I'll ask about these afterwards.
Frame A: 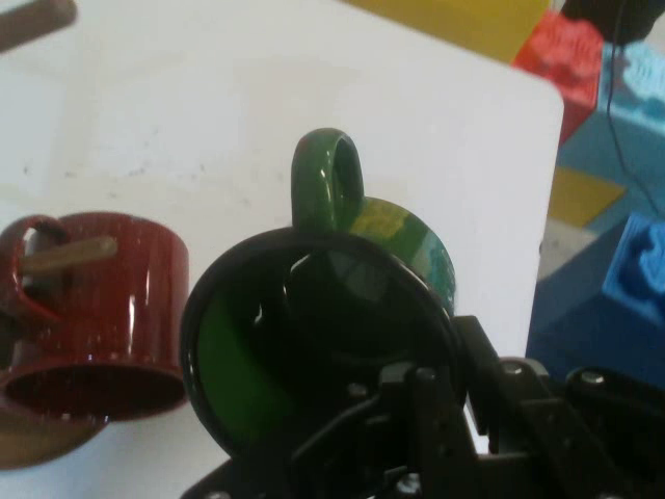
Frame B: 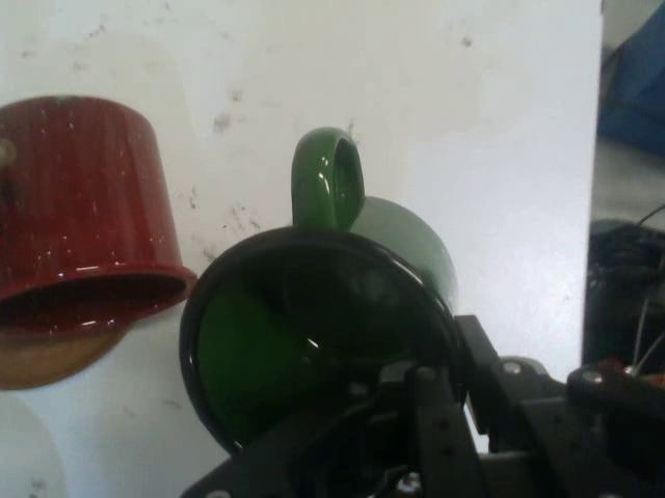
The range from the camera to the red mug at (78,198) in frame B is 26.5 centimetres.
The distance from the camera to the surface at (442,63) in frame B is 40.8 centimetres.
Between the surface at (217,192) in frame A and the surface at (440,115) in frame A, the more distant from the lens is the surface at (440,115) in frame A.
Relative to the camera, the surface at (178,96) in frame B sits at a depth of 40.9 centimetres.
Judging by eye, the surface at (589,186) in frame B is 39.2 centimetres from the camera.
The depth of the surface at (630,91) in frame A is 104.4 centimetres.
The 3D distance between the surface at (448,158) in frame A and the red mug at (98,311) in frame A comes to 36.2 centimetres.
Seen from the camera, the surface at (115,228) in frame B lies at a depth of 26.8 centimetres.
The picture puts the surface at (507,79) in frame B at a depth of 40.6 centimetres.
